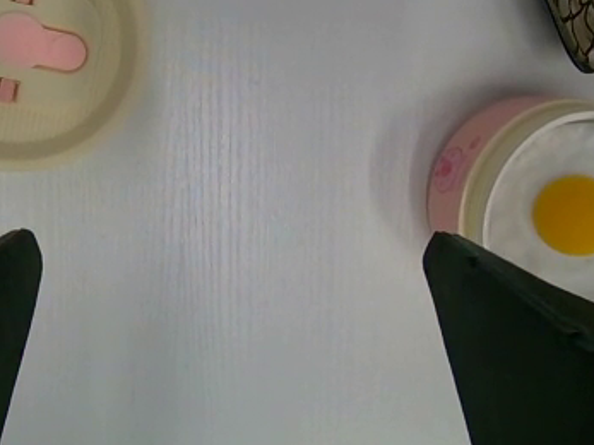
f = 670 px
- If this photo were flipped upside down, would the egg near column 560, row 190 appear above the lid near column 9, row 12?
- Yes
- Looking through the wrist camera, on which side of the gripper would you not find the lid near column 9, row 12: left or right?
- Right
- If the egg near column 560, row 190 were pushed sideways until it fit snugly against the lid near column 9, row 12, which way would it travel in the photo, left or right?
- Left
